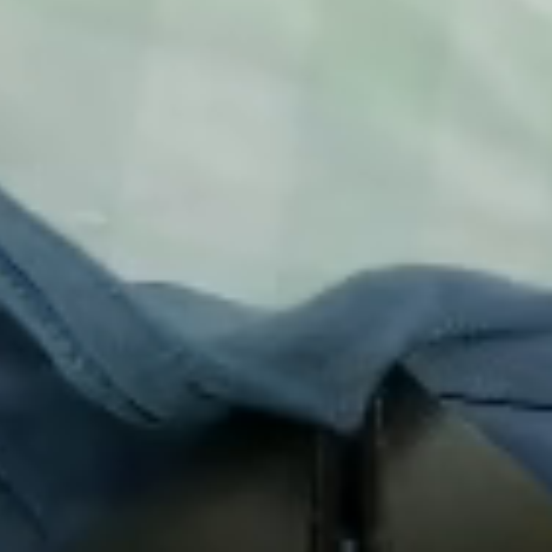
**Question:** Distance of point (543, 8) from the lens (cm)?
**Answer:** Estimated at 36.0 cm.

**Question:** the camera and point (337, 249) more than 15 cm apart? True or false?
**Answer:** true

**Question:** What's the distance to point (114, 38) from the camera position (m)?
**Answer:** About 0.297 m from the camera.

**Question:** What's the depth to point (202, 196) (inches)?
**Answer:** Around 12.1 in.

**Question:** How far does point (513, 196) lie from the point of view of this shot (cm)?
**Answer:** Depth: 35.1 cm.

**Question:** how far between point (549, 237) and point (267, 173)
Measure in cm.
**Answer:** 8.4 cm or so.

